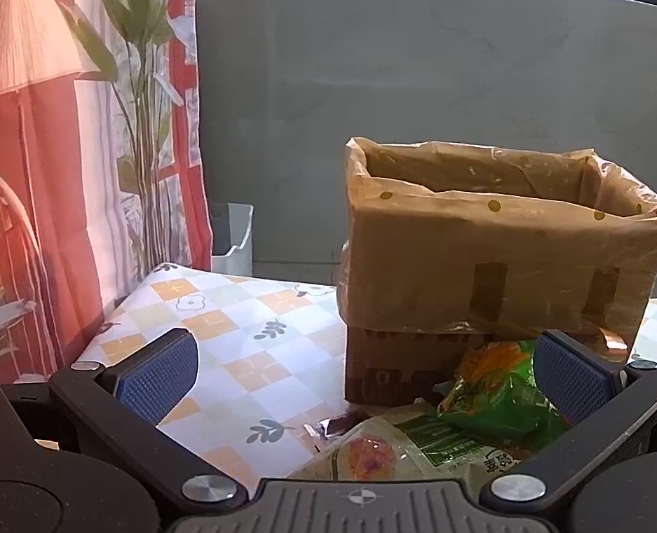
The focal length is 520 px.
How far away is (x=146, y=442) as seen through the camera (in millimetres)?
75

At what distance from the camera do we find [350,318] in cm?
47.2

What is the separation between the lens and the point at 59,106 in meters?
0.52

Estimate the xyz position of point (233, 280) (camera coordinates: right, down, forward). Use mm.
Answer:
(-137, 21, 755)

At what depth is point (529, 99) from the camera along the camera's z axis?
1.55m

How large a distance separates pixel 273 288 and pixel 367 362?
0.27 metres

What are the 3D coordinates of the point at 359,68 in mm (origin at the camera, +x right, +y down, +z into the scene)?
(90, -601, 1524)

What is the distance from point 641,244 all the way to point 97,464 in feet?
1.53

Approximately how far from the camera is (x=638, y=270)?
1.391 feet

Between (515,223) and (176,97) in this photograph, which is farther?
(176,97)

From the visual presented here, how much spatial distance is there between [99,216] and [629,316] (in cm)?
63.8

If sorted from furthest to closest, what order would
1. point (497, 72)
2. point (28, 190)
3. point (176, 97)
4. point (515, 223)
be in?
point (497, 72) > point (176, 97) > point (28, 190) > point (515, 223)

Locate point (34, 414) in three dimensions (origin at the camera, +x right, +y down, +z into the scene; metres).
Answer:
(-0.057, 0.030, 0.088)

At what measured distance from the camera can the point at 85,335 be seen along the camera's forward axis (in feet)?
2.11

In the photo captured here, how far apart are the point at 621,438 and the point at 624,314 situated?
0.44 meters

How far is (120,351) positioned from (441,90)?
1.31m

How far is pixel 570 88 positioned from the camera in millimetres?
1526

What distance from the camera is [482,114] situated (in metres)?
1.58

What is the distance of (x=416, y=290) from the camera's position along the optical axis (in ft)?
1.47

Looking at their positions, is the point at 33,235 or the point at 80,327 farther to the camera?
the point at 80,327

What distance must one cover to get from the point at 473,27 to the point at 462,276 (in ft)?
4.25

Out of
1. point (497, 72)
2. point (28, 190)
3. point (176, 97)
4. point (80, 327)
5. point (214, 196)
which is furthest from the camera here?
point (214, 196)
